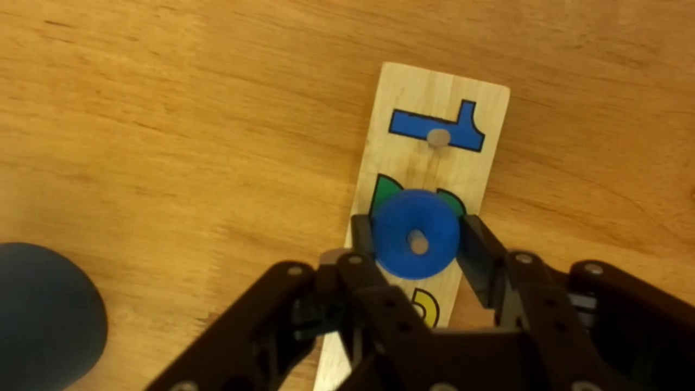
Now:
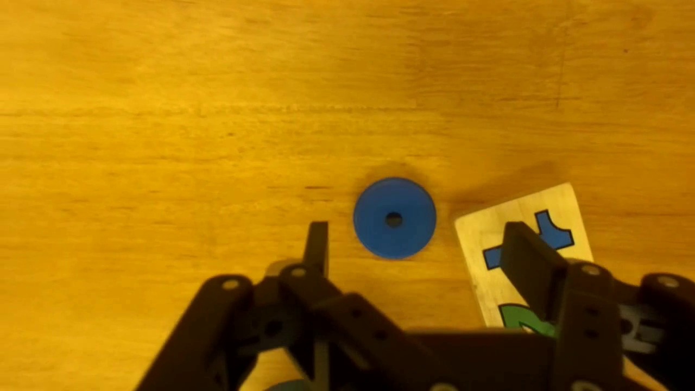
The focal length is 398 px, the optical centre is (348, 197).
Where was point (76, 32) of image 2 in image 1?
out of view
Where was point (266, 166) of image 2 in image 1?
out of view
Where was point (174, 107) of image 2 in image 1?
out of view
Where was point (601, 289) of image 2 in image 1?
on the gripper
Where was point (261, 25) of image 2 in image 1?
out of view
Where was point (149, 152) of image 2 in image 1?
out of view
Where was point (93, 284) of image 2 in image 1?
out of view
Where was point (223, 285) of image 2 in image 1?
on the gripper
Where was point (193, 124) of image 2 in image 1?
out of view
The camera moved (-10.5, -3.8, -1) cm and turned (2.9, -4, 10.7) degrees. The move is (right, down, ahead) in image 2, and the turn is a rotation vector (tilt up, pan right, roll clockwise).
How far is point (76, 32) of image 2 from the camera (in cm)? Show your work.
Same point in image 1: out of view, so can't triangulate
Depth ≈ 19.1 cm
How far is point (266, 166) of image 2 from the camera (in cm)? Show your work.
Same point in image 1: out of view, so can't triangulate
Depth ≈ 19.2 cm
